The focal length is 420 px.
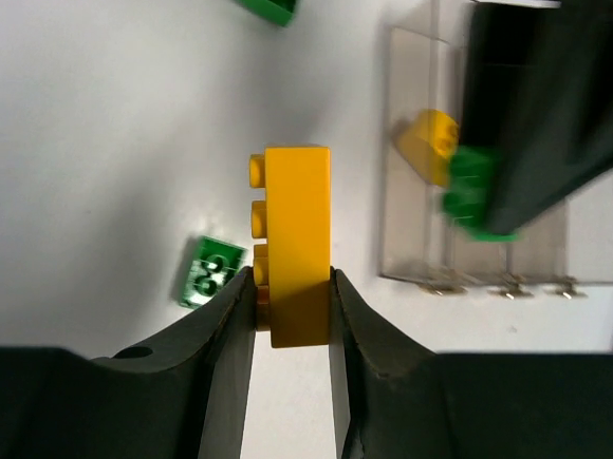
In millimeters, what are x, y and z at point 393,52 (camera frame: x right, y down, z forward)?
(77, -156, 363)

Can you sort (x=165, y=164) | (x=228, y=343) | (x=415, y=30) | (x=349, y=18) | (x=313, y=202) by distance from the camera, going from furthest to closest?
1. (x=415, y=30)
2. (x=349, y=18)
3. (x=165, y=164)
4. (x=313, y=202)
5. (x=228, y=343)

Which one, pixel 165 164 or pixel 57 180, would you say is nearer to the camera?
pixel 57 180

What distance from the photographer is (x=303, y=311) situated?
130 millimetres

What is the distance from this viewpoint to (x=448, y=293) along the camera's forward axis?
32.0 centimetres

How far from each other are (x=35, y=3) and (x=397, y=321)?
34.6 centimetres

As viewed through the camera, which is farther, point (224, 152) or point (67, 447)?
point (224, 152)

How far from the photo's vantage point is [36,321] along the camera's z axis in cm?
25.0

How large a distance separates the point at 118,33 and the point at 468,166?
9.55 inches

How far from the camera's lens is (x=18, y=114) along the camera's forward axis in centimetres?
24.9

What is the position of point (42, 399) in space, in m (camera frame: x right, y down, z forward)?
(-0.023, 0.015, 0.035)

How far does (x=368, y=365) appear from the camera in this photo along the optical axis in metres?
0.067

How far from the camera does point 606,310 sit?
0.485 metres

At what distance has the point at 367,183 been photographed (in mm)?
351

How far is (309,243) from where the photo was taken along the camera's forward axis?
12.4 centimetres

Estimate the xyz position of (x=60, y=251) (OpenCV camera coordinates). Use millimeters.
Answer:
(-152, 14, 256)

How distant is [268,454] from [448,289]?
0.186m

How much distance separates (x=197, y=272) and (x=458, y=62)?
0.312 m

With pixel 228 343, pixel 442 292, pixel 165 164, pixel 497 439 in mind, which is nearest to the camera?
pixel 497 439

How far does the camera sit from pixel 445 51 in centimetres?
39.0

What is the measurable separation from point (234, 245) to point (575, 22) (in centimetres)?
23.7

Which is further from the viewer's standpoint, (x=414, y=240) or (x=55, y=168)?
(x=414, y=240)

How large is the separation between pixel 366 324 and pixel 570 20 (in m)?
0.104
